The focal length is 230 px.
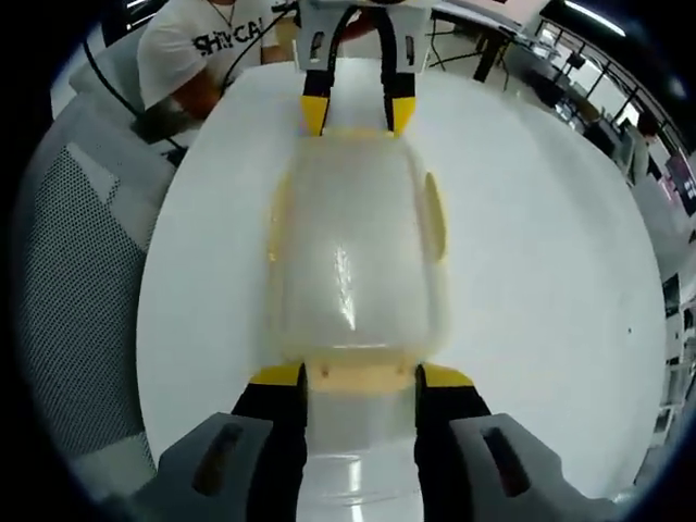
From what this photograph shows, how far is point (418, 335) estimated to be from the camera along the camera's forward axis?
135mm

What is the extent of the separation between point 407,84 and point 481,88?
0.31 metres

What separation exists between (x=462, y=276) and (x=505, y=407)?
0.11 m

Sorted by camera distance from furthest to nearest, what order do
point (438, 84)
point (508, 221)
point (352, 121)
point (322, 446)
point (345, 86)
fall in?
1. point (438, 84)
2. point (345, 86)
3. point (352, 121)
4. point (508, 221)
5. point (322, 446)

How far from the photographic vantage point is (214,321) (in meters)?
0.13

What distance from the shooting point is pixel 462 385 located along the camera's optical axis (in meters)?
0.08

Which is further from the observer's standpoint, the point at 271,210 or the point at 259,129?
the point at 259,129

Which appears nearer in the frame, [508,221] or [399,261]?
[399,261]

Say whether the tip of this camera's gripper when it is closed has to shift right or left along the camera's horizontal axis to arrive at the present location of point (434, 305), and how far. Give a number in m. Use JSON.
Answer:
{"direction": "right", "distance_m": 0.040}

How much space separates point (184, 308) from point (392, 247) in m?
0.15

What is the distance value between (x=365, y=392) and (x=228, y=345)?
0.09m

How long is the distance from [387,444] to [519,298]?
0.473ft

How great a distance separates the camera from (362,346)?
0.426 ft

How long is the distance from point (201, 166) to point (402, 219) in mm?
193

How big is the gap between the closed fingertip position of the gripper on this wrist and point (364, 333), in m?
0.02

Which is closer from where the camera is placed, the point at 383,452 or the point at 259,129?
the point at 383,452

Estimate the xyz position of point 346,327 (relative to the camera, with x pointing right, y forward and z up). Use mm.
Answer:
(-6, 133, -37)

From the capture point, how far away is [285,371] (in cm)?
9.4

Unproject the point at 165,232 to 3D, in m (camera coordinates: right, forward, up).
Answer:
(-0.163, 0.146, 0.028)

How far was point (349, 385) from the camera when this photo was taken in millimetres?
114

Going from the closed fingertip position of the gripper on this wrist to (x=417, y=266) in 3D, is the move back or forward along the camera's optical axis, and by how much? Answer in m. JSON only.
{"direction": "forward", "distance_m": 0.022}

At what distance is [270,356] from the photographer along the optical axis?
0.12m

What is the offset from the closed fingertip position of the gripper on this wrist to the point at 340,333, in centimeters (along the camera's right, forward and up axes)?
(-2.0, 0.4, 1.5)

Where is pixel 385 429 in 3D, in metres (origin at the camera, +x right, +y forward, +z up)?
(0.018, 0.114, -0.100)

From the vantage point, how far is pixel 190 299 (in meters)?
0.13

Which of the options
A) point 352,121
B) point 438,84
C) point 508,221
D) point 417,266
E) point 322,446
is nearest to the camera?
point 322,446

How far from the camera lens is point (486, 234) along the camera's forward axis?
166 mm
